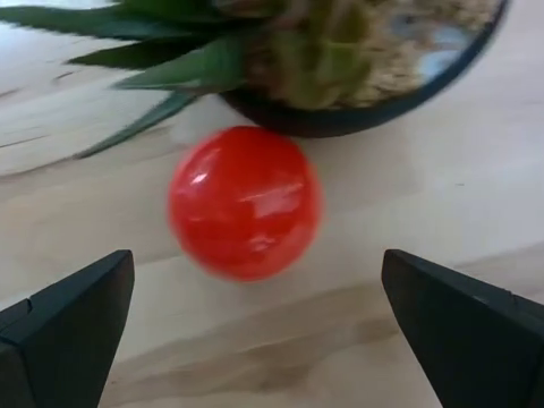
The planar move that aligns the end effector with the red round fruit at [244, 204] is 0.7 cm to the left and 1.4 cm up.
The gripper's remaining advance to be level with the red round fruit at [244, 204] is 1.4 cm.
